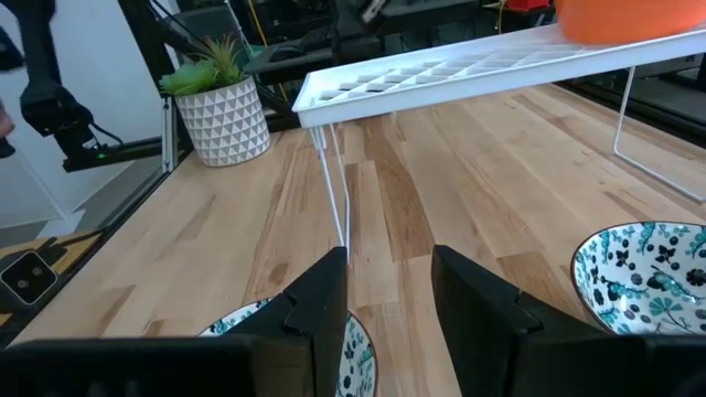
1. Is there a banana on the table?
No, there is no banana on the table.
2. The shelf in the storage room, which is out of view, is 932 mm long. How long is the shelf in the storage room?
932 mm
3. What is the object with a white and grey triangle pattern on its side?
It is a pot with a green plant in it.
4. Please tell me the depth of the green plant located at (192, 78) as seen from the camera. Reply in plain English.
It's 56.7 centimetres away.
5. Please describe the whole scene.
A robot gripper with black fingers is over a wooden tabletop with two floral-patterned dishes on it. A white rack on thin wire legs stands on the table with an orange container on top, and a potted plant sits near the far edge. Dark equipment and cables can be seen in the background.
